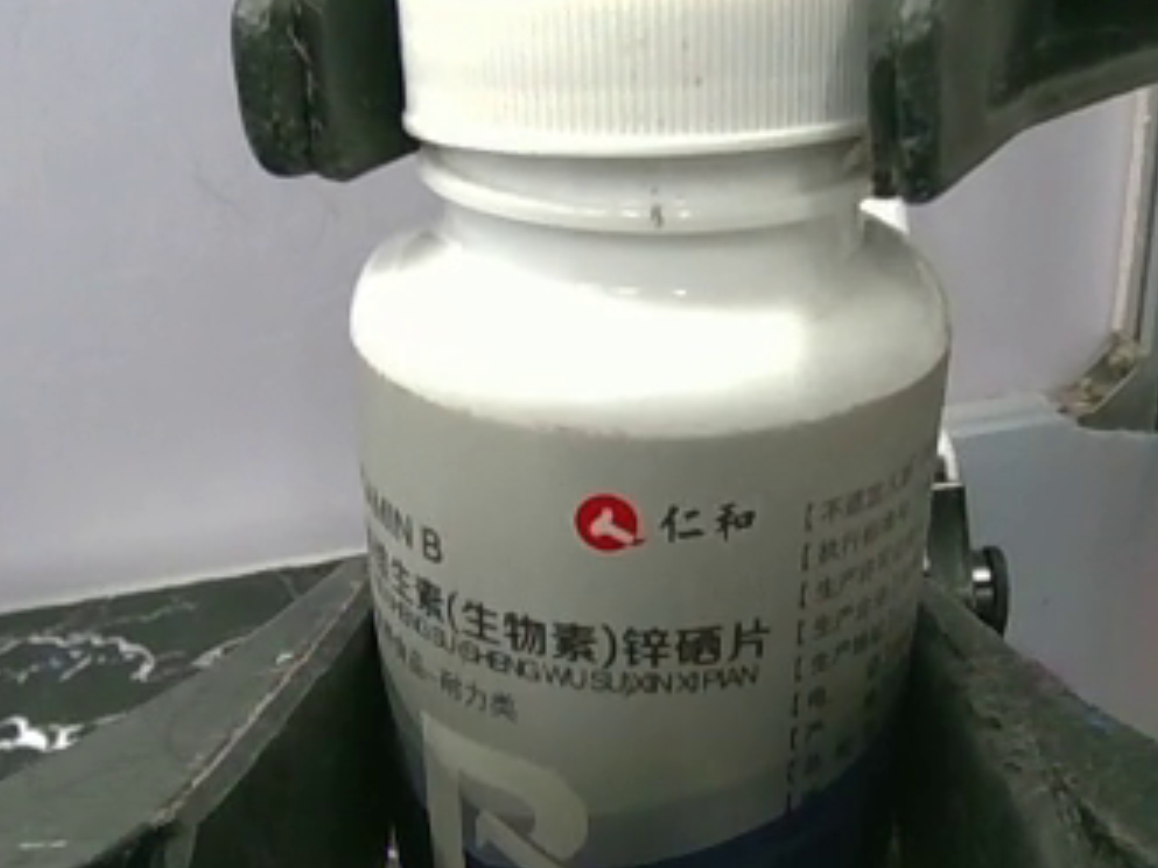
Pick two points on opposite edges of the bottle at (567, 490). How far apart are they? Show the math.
Physical span ≈ 4.5 cm
Endpoints: (364, 497), (927, 478)
Apparent span = √((927 - 364)² + (497 - 478)²) = 563 px
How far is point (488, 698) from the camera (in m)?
0.109
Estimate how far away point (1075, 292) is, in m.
0.789
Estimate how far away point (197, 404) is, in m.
0.727
